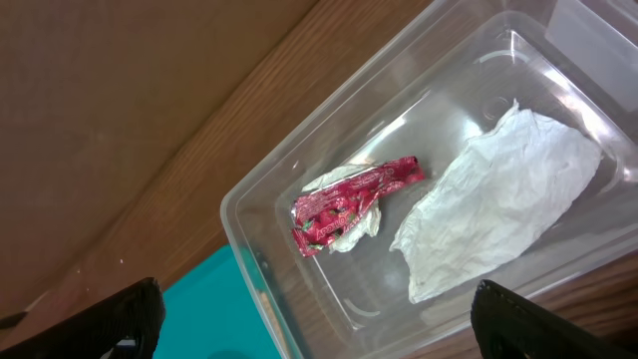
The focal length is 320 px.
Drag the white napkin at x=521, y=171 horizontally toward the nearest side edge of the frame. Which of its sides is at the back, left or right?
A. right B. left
B
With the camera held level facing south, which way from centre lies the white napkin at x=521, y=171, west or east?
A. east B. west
B
